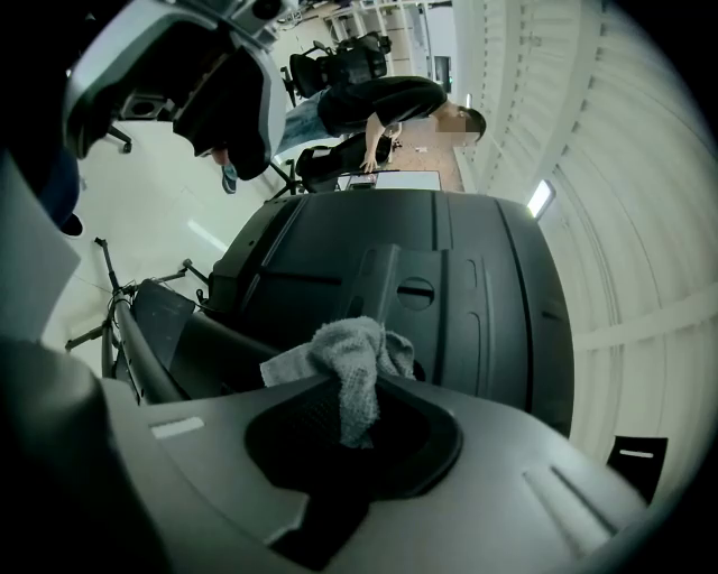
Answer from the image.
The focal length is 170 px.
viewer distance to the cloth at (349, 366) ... 9 centimetres
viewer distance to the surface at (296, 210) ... 39 centimetres
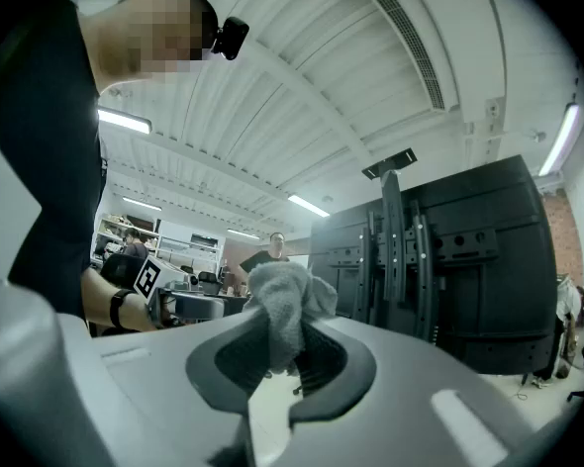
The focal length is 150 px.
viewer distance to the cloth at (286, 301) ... 9 centimetres
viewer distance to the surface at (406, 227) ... 50 centimetres
